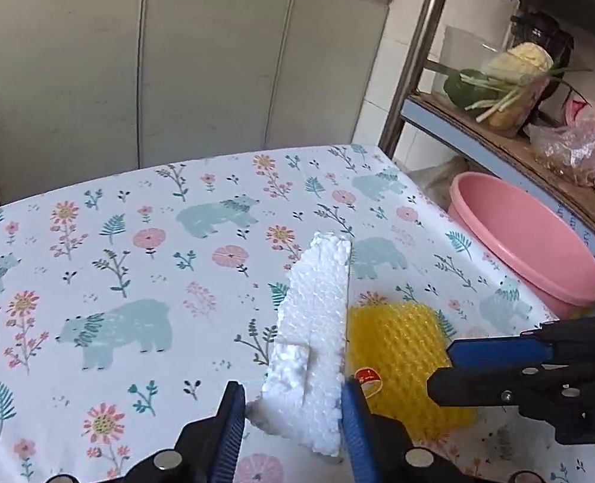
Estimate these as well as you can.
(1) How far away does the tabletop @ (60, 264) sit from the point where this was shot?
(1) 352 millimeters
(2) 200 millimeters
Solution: (2) 200 millimeters
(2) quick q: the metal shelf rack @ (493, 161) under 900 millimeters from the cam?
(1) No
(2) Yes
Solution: (2) Yes
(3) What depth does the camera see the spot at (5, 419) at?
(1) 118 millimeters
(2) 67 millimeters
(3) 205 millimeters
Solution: (1) 118 millimeters
